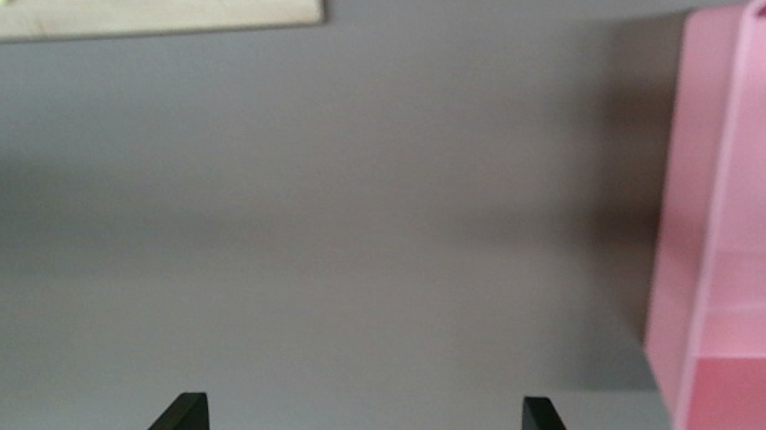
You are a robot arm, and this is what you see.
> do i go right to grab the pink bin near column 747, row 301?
Yes.
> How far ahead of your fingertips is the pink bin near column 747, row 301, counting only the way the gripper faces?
0.286 metres.
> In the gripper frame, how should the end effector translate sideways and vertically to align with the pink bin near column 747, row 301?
0.309 metres to the right, then 0.050 metres down.
